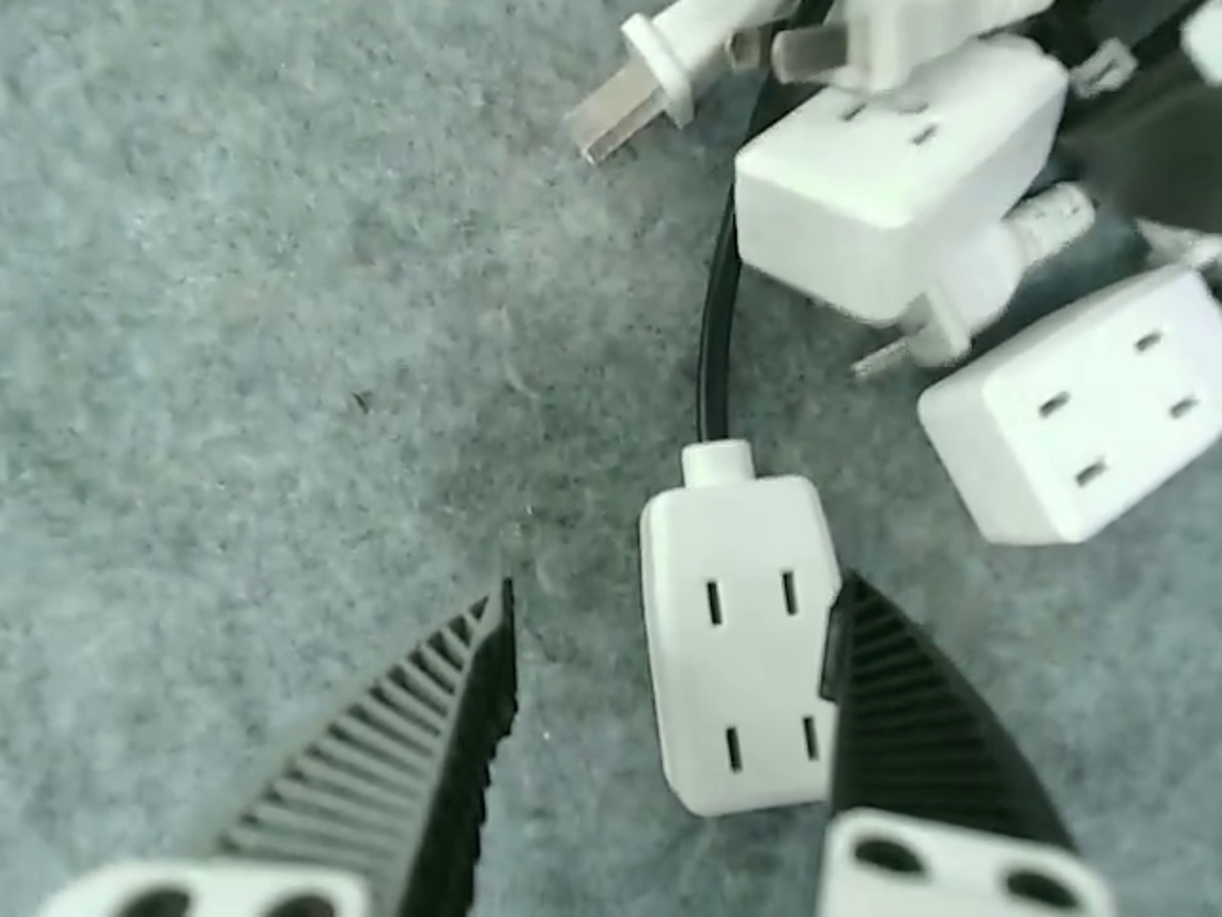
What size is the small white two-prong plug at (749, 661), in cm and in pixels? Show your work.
Physical size ≈ 4.8 cm
Edges: (727, 441), (764, 806)
Size in pixels = √((764 - 727)² + (806 - 441)²) = 367 px
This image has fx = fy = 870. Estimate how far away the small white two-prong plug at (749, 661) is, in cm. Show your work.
Distance = focal length × physical size / size in pixels = 870 × 4.8 / 367 = 11.4 cm
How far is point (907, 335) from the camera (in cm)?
12.5
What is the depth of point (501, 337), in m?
0.121
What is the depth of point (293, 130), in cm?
11.6
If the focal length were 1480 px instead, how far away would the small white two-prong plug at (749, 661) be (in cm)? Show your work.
Distance = focal length × physical size / size in pixels = 1480 × 4.8 / 367 = 19.4 cm
